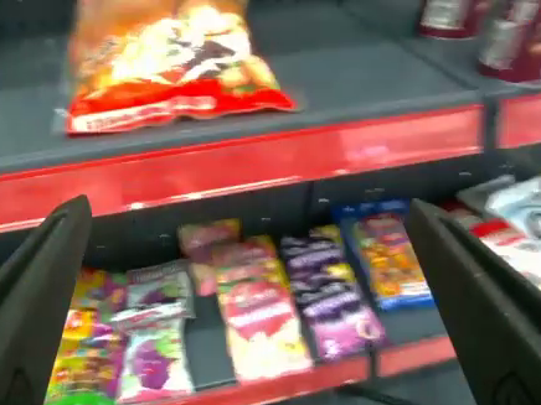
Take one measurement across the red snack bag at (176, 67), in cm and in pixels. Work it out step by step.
True span ≈ 15.6 cm
Edges: (70, 67), (269, 67)
Span in the image = 269 - 70 = 199 px
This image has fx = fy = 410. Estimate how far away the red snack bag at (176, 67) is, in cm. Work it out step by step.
Distance from the camera = focal length * true span / span in the image = 410 * 15.6 / 199 = 32.1 cm
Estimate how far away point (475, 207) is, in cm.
80.4
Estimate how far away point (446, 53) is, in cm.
40.0
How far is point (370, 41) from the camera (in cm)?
43.2
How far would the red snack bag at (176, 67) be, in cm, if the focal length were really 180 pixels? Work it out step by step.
Distance from the camera = focal length * true span / span in the image = 180 * 15.6 / 199 = 14.1 cm
